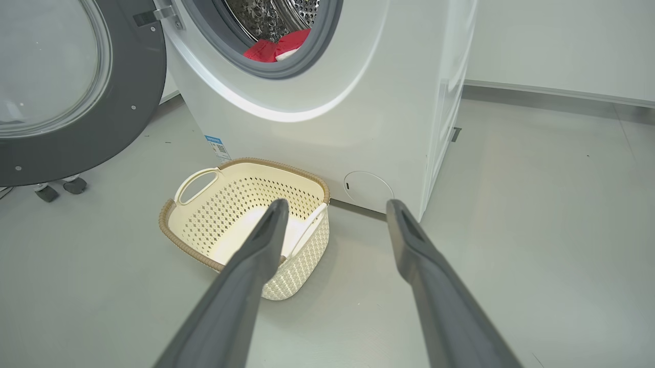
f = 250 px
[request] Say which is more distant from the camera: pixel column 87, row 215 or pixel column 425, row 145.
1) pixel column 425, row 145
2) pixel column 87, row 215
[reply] 2
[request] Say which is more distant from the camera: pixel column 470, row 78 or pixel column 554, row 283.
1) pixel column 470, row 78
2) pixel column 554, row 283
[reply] 1
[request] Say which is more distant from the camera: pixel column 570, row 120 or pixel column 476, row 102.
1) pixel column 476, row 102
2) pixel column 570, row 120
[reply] 1
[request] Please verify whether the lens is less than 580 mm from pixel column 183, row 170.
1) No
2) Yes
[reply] 1
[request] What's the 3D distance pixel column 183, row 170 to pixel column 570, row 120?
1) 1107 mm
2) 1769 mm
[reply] 1
